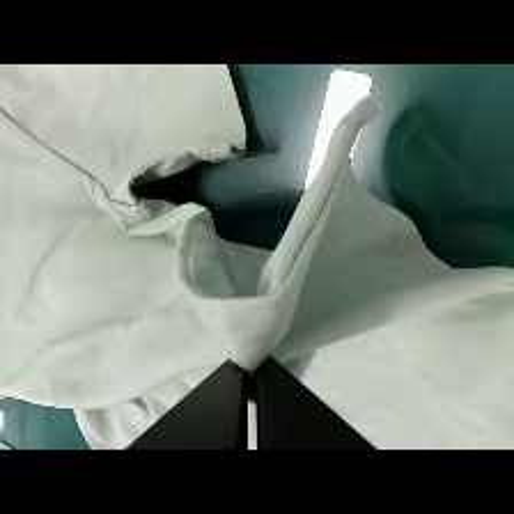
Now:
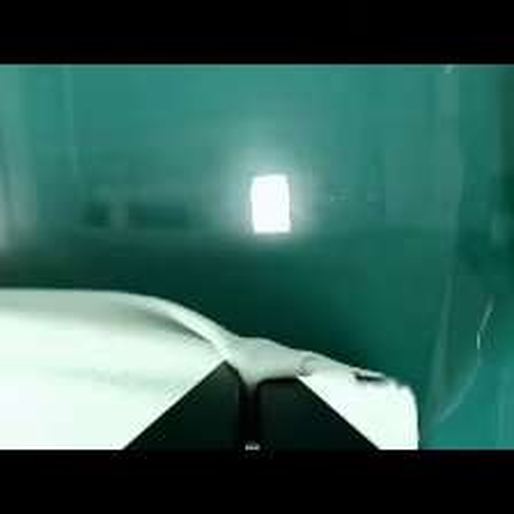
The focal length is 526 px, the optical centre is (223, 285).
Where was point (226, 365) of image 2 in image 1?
on the gripper
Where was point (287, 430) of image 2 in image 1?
on the gripper
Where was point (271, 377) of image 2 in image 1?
on the gripper
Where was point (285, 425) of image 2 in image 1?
on the gripper
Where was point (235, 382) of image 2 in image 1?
on the gripper
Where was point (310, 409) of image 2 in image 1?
on the gripper
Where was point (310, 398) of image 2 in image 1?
on the gripper
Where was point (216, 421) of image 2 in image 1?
on the gripper
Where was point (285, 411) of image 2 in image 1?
on the gripper
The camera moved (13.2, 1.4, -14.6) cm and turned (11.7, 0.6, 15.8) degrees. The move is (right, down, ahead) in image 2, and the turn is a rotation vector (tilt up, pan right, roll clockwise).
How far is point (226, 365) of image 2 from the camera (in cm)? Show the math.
Same point in image 1: it moves with the camera, so can't triangulate
Estimated depth ≈ 15.2 cm
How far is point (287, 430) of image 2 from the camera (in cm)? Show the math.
Same point in image 1: it moves with the camera, so can't triangulate
Estimated depth ≈ 11.1 cm
